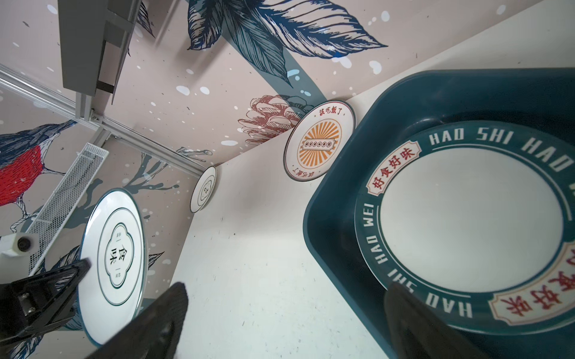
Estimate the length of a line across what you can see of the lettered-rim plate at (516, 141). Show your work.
True size: about 17.6 cm
Edge pixels: (464, 121), (464, 330)
Apparent size = 330 - 121 = 209 px
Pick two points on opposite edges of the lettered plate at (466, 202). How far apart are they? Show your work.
True size: about 17.5 cm
Edge pixels: (464, 121), (464, 330)
Apparent size = 330 - 121 = 209 px
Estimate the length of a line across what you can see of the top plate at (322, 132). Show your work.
True size: about 17.8 cm
Edge pixels: (292, 178), (342, 101)
Apparent size = sqrt((342 - 292)^2 + (178 - 101)^2) = 92 px
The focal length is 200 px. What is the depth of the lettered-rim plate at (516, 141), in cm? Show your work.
Distance = focal length * true size / apparent size = 200 * 17.6 / 209 = 16.8 cm
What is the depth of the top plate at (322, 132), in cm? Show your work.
Distance = focal length * true size / apparent size = 200 * 17.8 / 92 = 38.7 cm
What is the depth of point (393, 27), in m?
0.319
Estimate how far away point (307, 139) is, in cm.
45.8
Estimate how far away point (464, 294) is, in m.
0.163
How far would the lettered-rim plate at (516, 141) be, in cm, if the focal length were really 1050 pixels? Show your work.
Distance = focal length * true size / apparent size = 1050 * 17.6 / 209 = 88.4 cm
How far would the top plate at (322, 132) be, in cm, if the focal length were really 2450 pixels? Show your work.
Distance = focal length * true size / apparent size = 2450 * 17.8 / 92 = 474.0 cm
